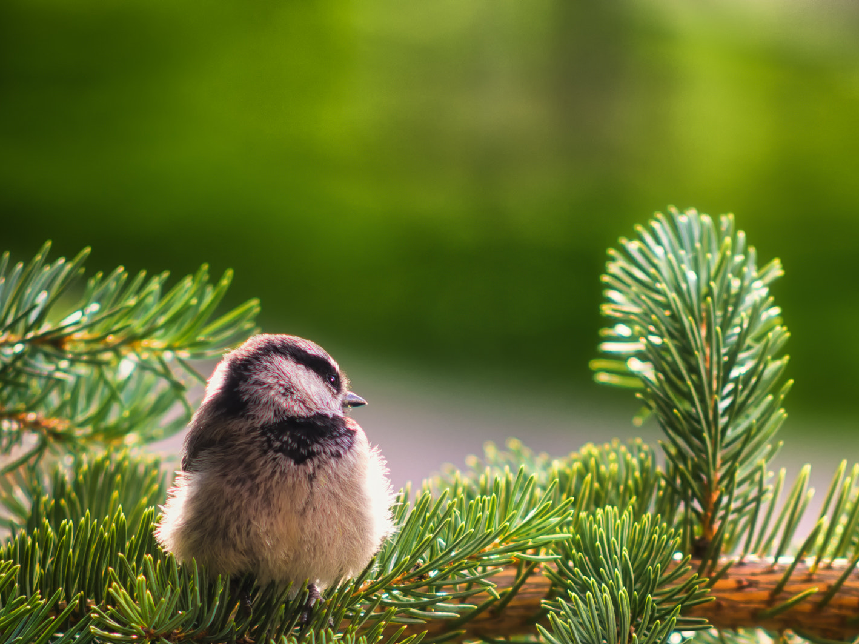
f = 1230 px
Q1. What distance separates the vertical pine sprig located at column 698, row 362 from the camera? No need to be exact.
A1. 34 centimetres

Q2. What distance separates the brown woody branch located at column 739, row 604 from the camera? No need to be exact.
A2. 35 centimetres

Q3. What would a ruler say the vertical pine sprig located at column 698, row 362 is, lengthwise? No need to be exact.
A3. 10 centimetres

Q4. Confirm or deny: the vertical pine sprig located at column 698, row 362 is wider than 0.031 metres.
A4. yes

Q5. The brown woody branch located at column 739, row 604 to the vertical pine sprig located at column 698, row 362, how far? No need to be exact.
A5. 7 centimetres

